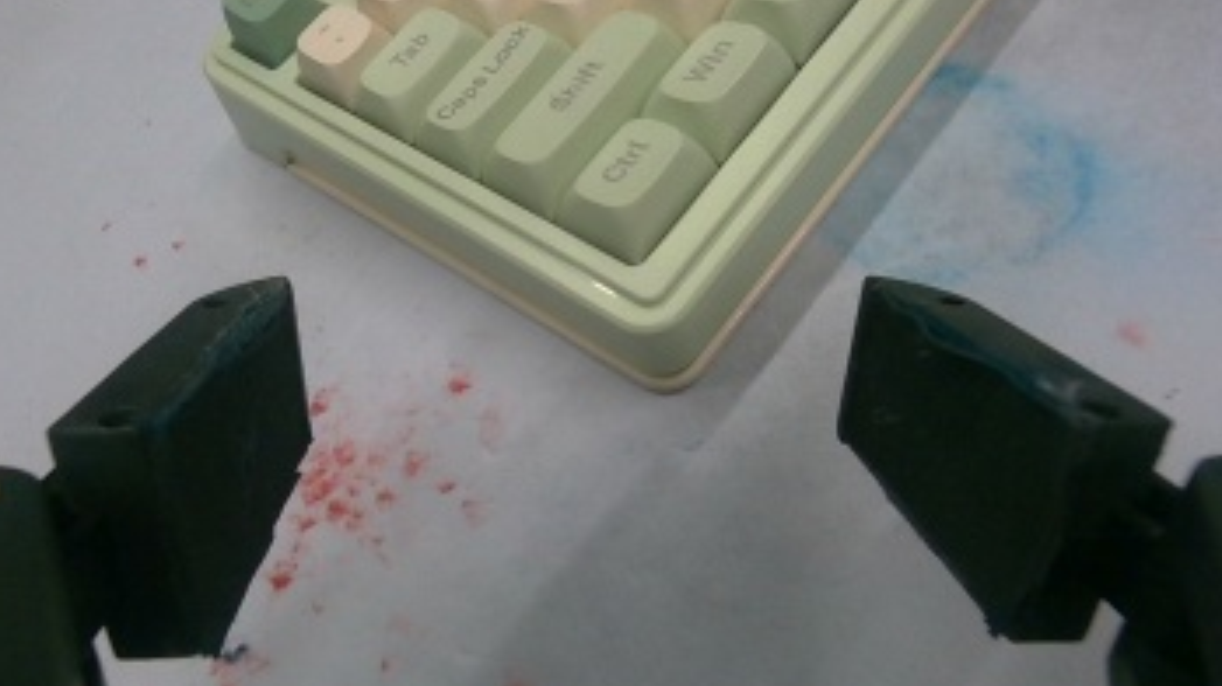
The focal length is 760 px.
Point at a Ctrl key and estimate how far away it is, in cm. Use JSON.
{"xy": [646, 173], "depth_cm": 12.1}
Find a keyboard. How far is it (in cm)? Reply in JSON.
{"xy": [600, 120], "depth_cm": 13.1}
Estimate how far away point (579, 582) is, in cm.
12.6
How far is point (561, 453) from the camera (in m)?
0.14
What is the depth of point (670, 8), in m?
0.14
